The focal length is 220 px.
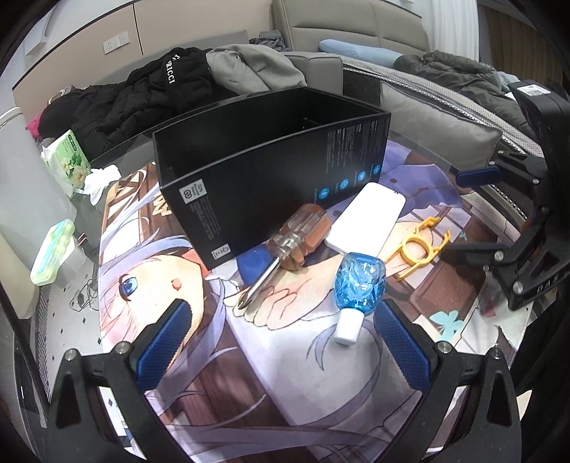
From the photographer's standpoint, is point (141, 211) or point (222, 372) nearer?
point (222, 372)

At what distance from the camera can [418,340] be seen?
0.219ft

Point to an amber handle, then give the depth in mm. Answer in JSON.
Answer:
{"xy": [285, 246], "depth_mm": 129}

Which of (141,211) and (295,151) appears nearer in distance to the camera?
(295,151)

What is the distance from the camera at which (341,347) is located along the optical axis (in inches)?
4.27

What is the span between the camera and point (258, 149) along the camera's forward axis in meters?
0.110

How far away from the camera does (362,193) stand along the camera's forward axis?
179 mm

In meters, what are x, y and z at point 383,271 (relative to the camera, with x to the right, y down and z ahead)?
(0.060, 0.021, 0.121)

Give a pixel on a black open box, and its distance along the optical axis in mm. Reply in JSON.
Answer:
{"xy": [271, 167], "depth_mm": 123}

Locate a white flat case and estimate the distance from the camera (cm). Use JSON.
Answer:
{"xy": [367, 217], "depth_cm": 16.0}

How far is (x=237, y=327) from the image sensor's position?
12.1 cm

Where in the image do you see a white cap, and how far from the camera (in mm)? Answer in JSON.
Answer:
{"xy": [350, 327], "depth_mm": 103}

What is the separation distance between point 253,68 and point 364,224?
88.9 centimetres

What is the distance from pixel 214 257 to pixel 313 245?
66 millimetres

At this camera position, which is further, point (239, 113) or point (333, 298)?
point (239, 113)

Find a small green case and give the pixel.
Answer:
[52,249]

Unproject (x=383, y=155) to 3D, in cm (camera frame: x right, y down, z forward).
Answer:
(9.0, -7.4, 17.4)

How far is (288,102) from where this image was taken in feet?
0.699

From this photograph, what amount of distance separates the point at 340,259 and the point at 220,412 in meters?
0.124

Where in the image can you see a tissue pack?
[70,160]

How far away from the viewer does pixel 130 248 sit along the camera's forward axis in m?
0.169

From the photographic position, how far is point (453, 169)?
8.63 inches

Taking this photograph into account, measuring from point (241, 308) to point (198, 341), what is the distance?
3.7 cm
